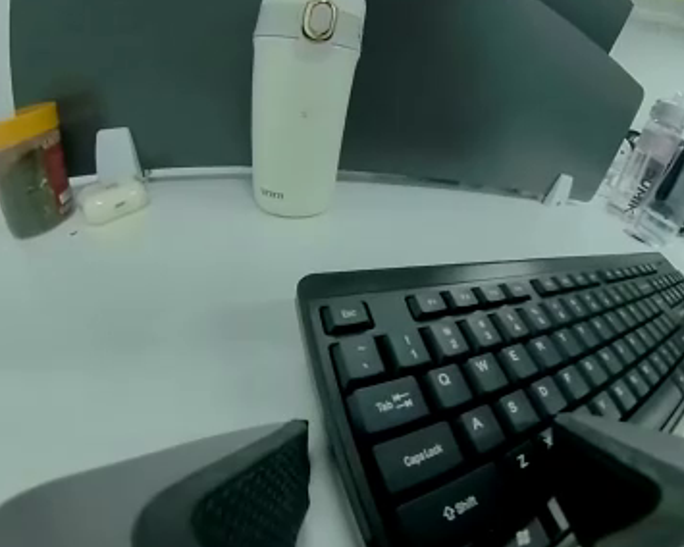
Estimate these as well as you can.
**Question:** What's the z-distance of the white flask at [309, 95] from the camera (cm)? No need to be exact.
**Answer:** 18 cm

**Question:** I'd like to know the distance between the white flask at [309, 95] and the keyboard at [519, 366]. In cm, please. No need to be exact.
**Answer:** 20 cm

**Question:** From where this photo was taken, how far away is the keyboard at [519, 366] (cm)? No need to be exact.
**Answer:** 9 cm

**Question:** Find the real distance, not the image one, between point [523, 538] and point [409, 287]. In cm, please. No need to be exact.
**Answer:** 11 cm

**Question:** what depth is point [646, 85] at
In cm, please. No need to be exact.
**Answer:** 184 cm

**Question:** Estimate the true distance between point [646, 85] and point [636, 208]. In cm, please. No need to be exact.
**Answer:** 392 cm

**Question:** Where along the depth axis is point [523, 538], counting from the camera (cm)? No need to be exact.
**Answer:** 6 cm

